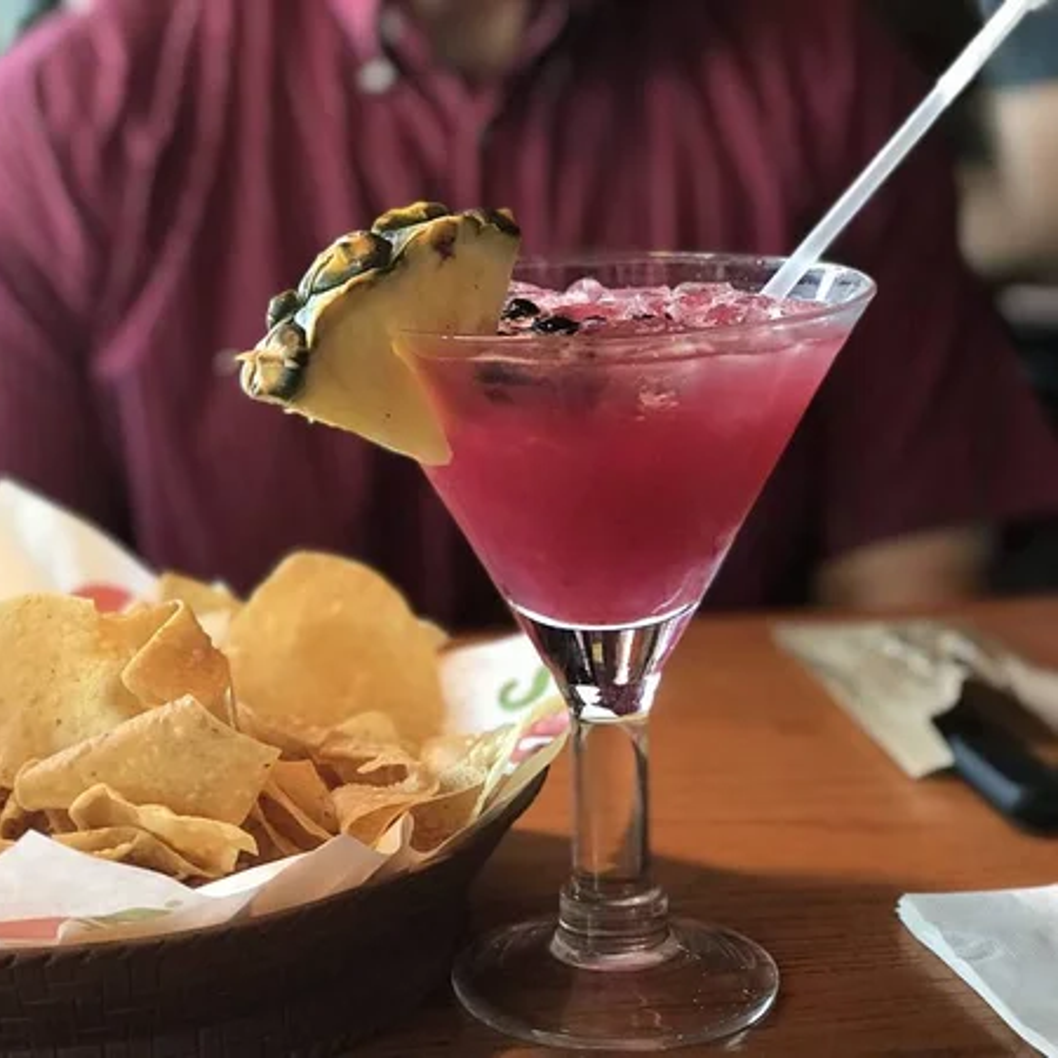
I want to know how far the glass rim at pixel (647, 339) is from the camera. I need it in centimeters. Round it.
The camera is 60 cm from the glass rim at pixel (647, 339).
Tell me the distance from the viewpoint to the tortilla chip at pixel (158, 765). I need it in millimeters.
Around 629 mm.
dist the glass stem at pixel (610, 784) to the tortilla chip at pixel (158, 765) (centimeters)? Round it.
~13 cm
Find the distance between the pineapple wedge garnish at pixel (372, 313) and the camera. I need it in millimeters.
610 mm.
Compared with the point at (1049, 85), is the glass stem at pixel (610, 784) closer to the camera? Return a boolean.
true
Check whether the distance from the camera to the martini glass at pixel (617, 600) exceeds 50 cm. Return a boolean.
true
